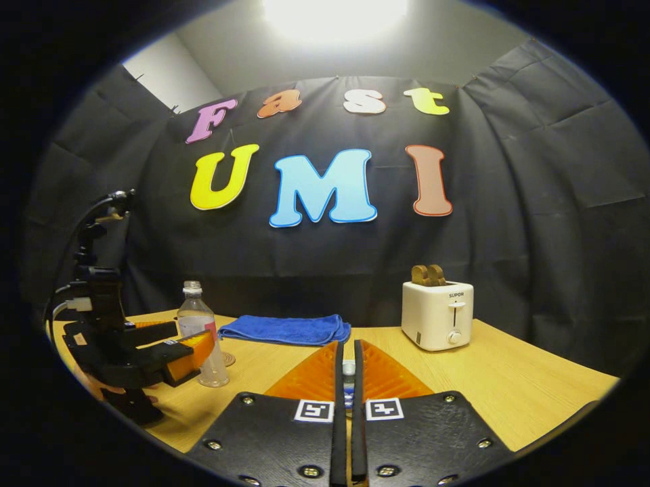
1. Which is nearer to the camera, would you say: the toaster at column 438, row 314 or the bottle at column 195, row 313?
bottle
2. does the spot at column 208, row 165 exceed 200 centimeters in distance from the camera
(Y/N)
N.
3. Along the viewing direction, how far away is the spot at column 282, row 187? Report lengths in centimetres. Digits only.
71.9
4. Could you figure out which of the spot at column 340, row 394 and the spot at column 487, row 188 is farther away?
spot at column 487, row 188
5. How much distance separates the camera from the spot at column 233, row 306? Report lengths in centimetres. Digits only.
70.6
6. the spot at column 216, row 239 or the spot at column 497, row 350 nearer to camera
spot at column 497, row 350
